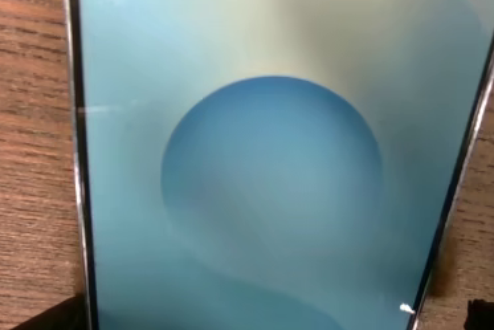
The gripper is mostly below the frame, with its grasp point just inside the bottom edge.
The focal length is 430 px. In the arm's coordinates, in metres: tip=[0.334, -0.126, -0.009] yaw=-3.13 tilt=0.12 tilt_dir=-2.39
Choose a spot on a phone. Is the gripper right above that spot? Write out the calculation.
Phone: at (285, 49)
Going straight down, the gripper lands at: (283, 320)
Error right in the image ≈ 0.000 m
Error up in the image ≈ 0.058 m
Image right, in the arm's axes = (cos(yaw), sin(yaw)) = (cos(-3.13), sin(-3.13)) = (-1.000, -0.012)
Image up, in the arm's axes = (-sin(yaw), cos(yaw)) = (0.012, -1.000)
Move = error right × image right + error up × image up = 0.000 × (-1.000, -0.012) + 0.058 × (0.012, -1.000) = (0.001, -0.058) m
Target = tip + move = (0.334, -0.126) + (0.001, -0.058) = (0.335, -0.184) m
Distance to move = √(0.001² + (-0.058)²) = 0.058 m
Lined up (within 0.02 m)? 0.058 ≥ 0.02, so no
